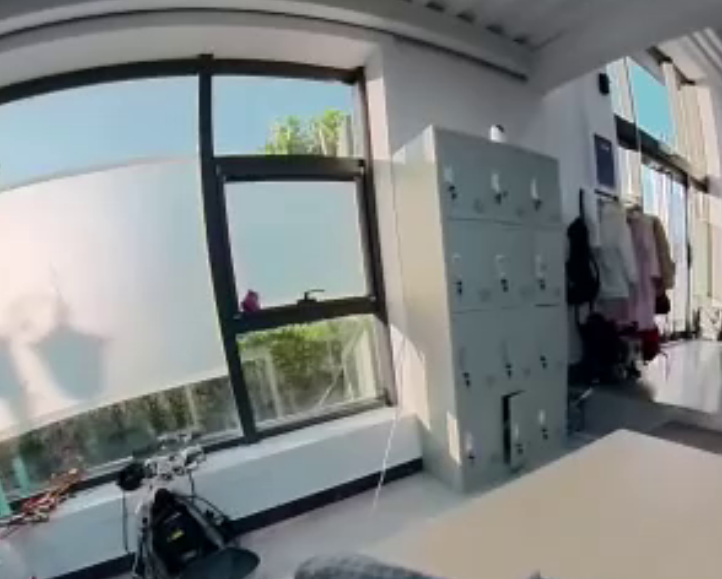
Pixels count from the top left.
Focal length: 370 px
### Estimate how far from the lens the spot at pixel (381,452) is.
197.1 centimeters

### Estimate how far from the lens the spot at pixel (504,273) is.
185.3 centimeters

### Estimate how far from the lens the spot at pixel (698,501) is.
26.4 centimeters

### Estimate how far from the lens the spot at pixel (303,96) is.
236.9 centimeters

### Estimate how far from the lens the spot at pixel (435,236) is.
177.3 centimeters

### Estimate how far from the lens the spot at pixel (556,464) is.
43.4 centimeters

